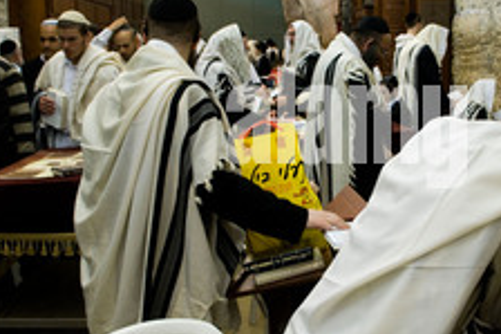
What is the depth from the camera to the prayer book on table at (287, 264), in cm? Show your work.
Edge pixels: (237, 280), (324, 255)
Actual span across the view ≈ 30.3 cm
Span in the image = √((324 − 237)² + (280 − 255)²) = 91 px
Focal length ≈ 670 px
Depth = focal length × actual span / span in the image = 670 × 30.3 / 91 = 223.1 cm
